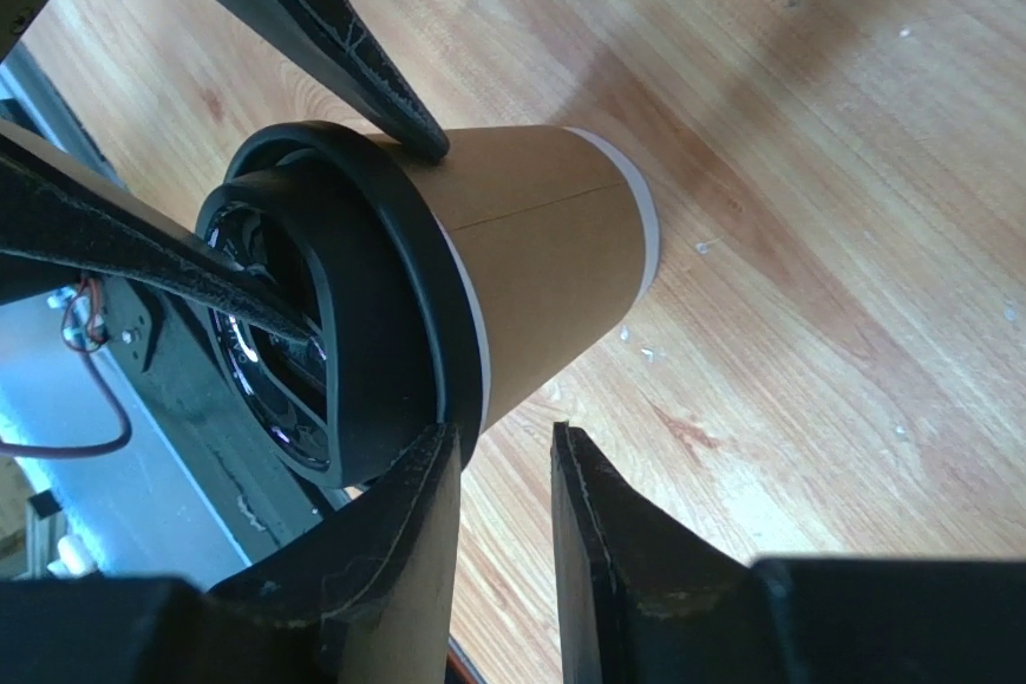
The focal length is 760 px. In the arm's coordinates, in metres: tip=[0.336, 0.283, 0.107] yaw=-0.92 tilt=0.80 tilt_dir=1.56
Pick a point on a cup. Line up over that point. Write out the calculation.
Cup: pixel (540, 266)
Going straight down, the gripper lands at: (715, 303)
Offset right in the picture ≈ -0.013 m
Offset up in the picture ≈ 0.025 m
Picture right, in the arm's axes = (cos(yaw), sin(yaw)) = (cos(-0.92), sin(-0.92)) = (0.606, -0.796)
Picture up, in the arm's axes = (-sin(yaw), cos(yaw)) = (0.796, 0.606)
Move = offset right × picture right + offset up × picture up = -0.013 × (0.606, -0.796) + 0.025 × (0.796, 0.606) = (0.012, 0.025) m
New position = tip + move = (0.336, 0.283) + (0.012, 0.025) = (0.348, 0.308) m
Length of the move = √(0.012² + 0.025²) = 0.028 m
Lined up before moving (within 0.02 m)? 0.028 ≥ 0.02, so no
